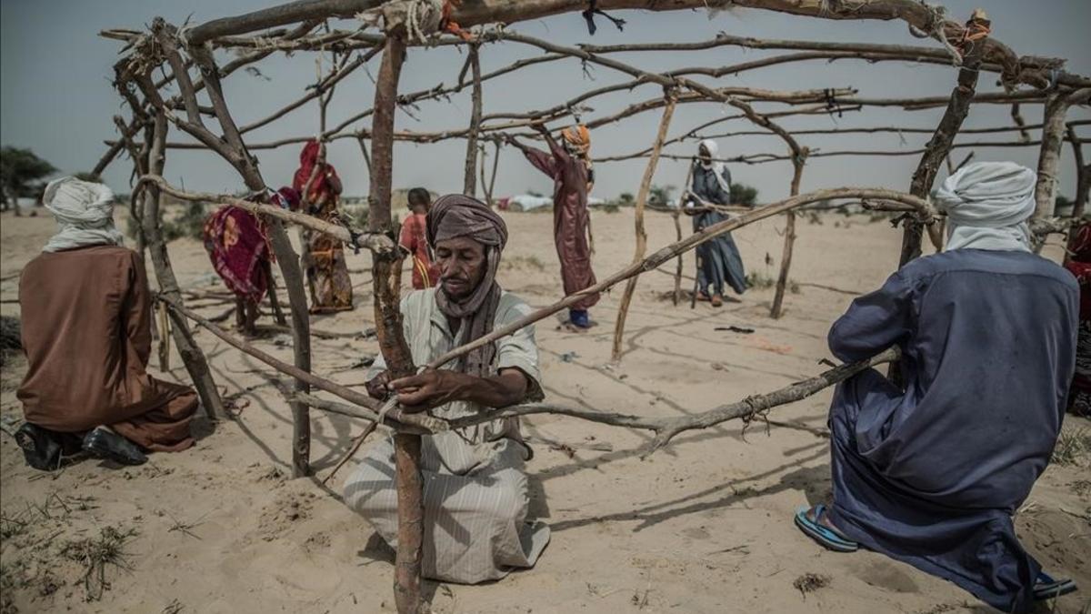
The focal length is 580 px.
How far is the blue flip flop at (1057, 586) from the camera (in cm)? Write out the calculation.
Edges: (1035, 580), (1076, 590)
Physical size ≈ 15.5 cm
Size in the image = √((1076 - 1035)² + (590 - 580)²) = 42 px
Depth = focal length × physical size / size in the image = 580 × 15.5 / 42 = 214.0 cm
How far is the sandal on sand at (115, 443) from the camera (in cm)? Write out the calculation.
Edges: (82, 439), (148, 458)
Physical size ≈ 39.8 cm
Size in the image = √((148 - 82)² + (458 - 439)²) = 69 px
Depth = focal length × physical size / size in the image = 580 × 39.8 / 69 = 334.6 cm
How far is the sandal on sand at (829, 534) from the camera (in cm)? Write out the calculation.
Edges: (805, 508), (844, 552)
Physical size ≈ 26.3 cm
Size in the image = √((844 - 805)² + (552 - 508)²) = 59 px
Depth = focal length × physical size / size in the image = 580 × 26.3 / 59 = 258.5 cm
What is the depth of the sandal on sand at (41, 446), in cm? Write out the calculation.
Edges: (37, 426), (37, 469)
Physical size ≈ 25.2 cm
Size in the image = 469 - 426 = 43 px
Depth = focal length × physical size / size in the image = 580 × 25.2 / 43 = 339.9 cm
